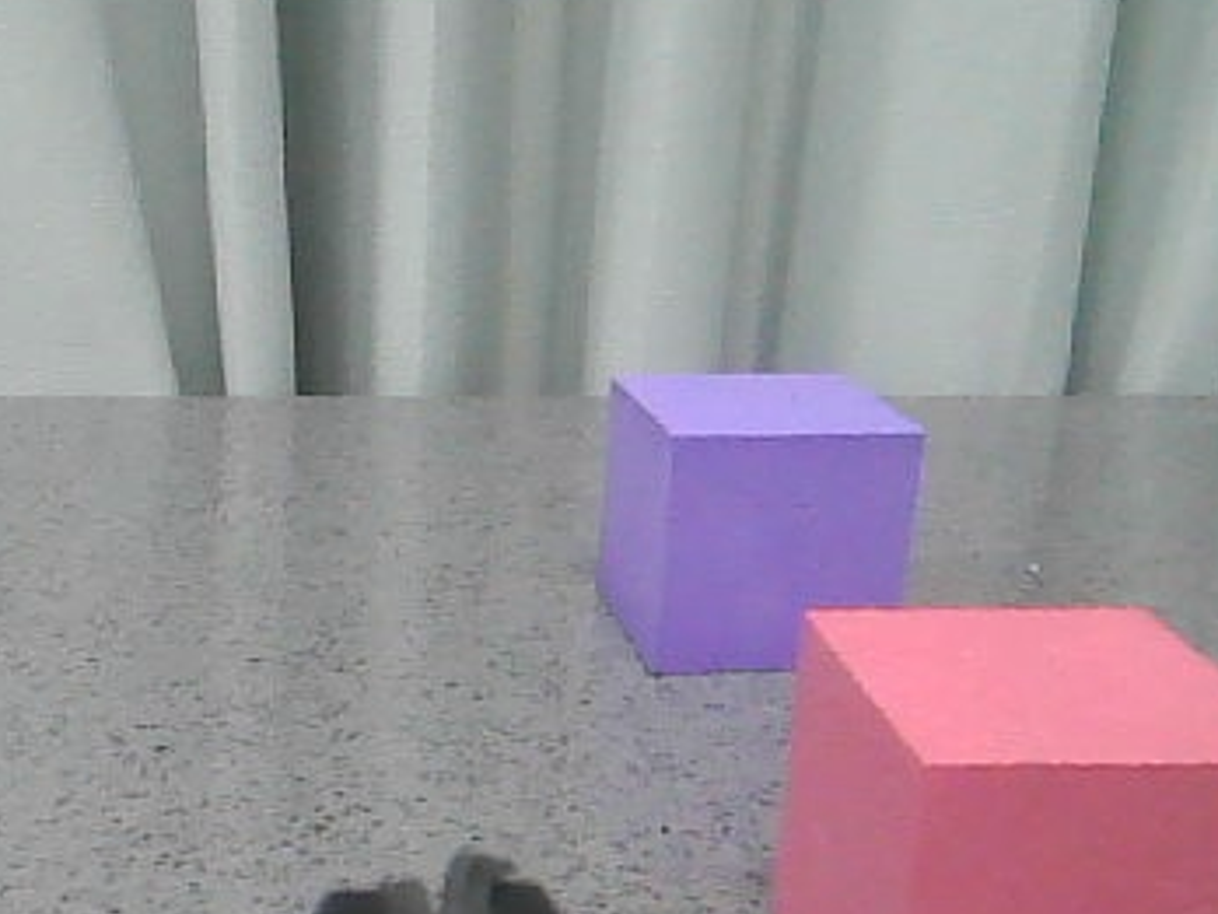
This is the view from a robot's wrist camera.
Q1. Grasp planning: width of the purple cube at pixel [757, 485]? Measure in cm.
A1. I'd put it at 7.9 centimetres.

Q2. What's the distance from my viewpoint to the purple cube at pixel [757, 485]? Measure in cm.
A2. The purple cube at pixel [757, 485] sits about 39.7 centimetres away.

